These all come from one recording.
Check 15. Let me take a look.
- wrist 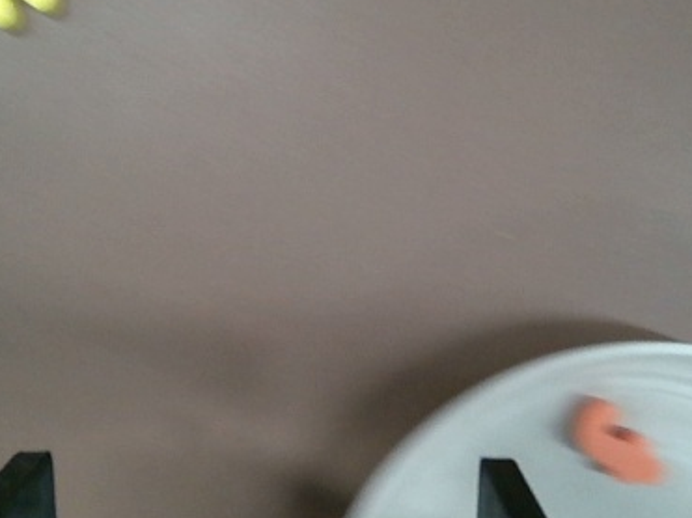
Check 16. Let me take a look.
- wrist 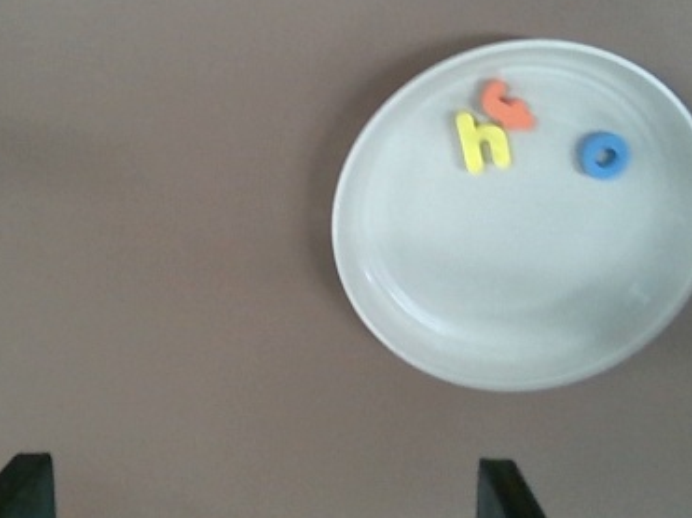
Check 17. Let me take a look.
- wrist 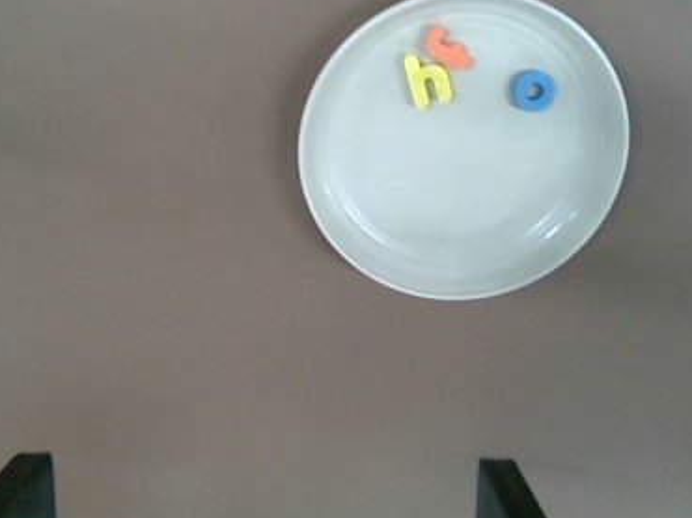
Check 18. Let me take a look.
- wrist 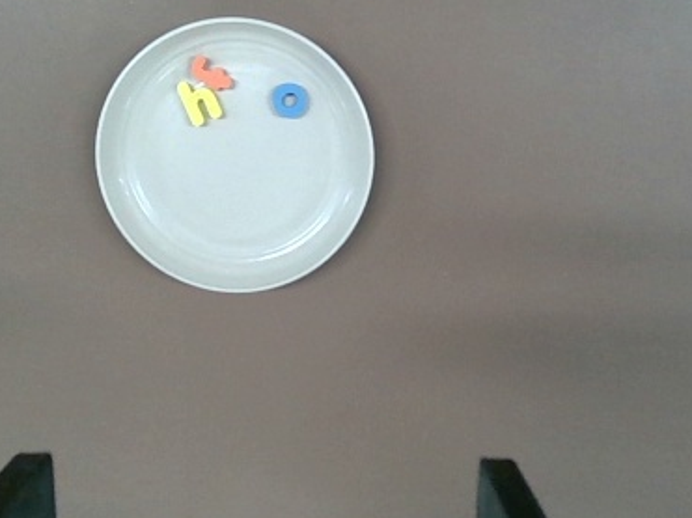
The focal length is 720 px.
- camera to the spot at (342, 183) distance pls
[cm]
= 53
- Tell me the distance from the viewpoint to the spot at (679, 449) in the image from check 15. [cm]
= 24
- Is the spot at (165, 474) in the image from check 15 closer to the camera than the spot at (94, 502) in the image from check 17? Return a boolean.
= True
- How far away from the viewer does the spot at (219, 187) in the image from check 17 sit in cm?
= 48
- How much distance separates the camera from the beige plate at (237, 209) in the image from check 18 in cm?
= 54
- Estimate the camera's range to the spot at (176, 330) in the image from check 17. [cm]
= 53
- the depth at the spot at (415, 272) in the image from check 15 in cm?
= 24
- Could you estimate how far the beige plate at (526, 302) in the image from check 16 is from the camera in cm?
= 42
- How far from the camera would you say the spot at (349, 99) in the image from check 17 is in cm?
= 44
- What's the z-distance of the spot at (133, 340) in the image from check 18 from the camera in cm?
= 57
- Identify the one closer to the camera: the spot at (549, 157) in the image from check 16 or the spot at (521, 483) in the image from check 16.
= spot at (521, 483) in the image from check 16
